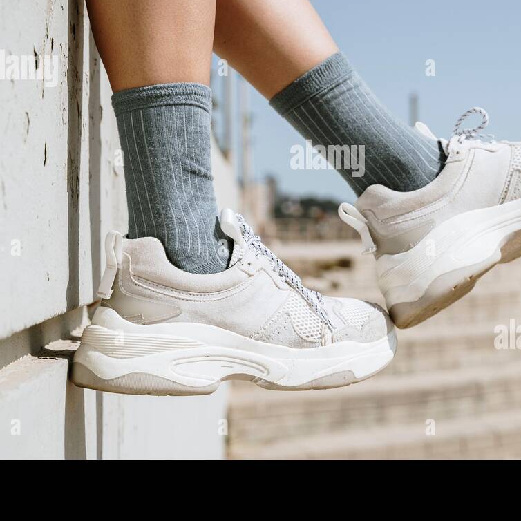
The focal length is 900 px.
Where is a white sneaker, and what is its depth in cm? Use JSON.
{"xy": [222, 325], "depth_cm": 76.1}
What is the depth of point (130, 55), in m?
0.72
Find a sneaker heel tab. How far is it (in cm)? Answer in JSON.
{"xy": [110, 263], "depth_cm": 74.6}
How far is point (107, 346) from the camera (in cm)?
70.9
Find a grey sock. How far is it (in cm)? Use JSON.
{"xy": [171, 171], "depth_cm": 73.9}
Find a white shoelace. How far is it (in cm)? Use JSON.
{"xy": [282, 269], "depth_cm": 83.4}
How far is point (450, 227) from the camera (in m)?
0.89
